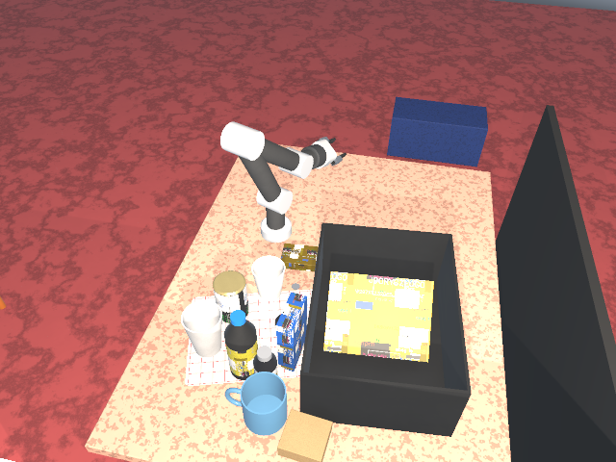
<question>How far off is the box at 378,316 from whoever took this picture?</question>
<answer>~109 centimetres</answer>
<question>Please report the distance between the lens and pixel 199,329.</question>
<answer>~114 centimetres</answer>
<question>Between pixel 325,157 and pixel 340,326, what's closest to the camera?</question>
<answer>Pixel 340,326</answer>
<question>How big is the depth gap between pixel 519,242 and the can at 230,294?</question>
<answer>~39 centimetres</answer>
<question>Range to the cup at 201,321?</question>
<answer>~113 centimetres</answer>
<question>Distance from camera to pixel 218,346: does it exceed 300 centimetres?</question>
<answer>No</answer>
